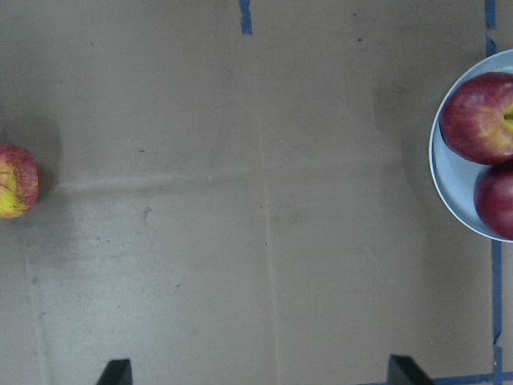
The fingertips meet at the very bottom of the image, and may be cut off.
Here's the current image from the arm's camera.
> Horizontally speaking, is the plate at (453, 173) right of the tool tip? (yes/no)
Yes
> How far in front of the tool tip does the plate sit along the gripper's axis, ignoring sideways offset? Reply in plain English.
25.5 centimeters in the pointing direction.
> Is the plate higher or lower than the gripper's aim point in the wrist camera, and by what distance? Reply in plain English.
7.7 centimeters up relative to the gripper axis.
